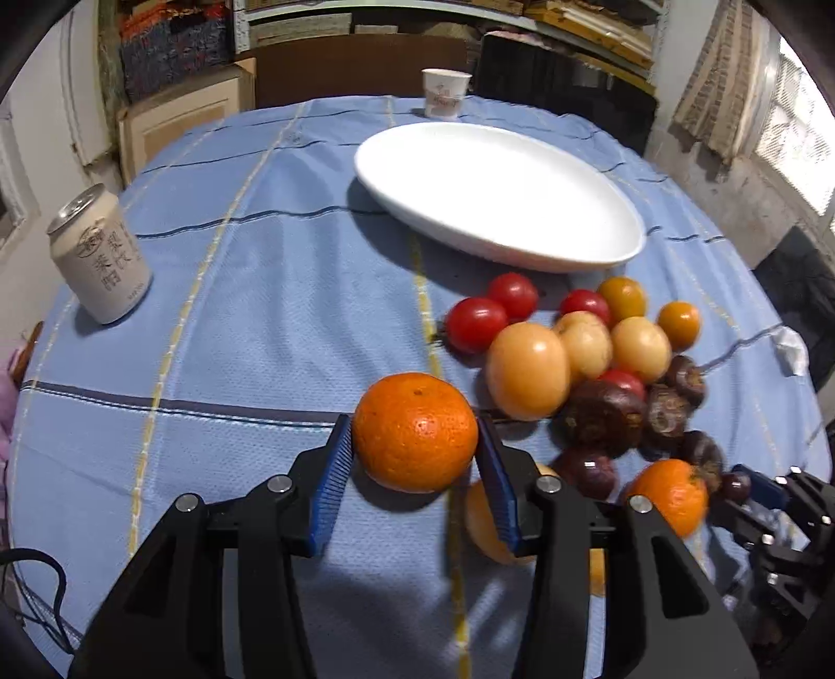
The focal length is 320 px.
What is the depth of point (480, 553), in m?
0.111
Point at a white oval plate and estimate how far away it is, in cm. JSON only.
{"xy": [497, 194], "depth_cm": 26.1}
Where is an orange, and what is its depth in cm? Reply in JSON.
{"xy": [416, 430], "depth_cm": 9.8}
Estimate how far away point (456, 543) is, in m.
0.114
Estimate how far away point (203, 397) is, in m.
0.140
